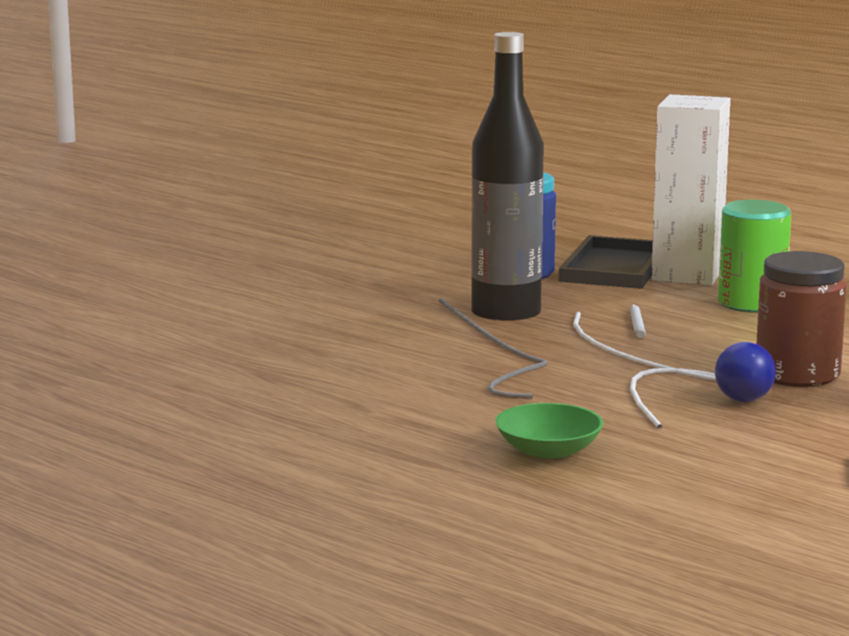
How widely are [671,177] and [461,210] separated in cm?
42.2

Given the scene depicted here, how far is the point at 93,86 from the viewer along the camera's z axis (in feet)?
11.03

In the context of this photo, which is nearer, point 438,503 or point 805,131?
point 438,503

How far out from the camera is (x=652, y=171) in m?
2.73

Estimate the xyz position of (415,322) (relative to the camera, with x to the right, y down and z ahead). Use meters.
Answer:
(-0.010, 0.005, 2.060)

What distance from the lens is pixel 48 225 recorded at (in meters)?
2.45

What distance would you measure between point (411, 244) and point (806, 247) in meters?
0.48

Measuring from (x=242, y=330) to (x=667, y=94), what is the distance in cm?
143.9

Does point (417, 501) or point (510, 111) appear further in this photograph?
point (510, 111)

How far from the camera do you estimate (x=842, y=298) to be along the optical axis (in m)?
1.85

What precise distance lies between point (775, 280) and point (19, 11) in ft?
8.96

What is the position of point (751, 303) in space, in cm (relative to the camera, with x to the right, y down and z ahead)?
(35.2, -1.6, 208.4)

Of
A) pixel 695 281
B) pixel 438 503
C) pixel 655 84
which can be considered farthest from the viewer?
pixel 655 84

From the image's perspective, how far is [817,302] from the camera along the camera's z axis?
183.0cm

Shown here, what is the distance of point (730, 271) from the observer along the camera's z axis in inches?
82.18

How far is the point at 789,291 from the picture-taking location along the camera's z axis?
6.009 ft

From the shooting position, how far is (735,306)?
2092mm
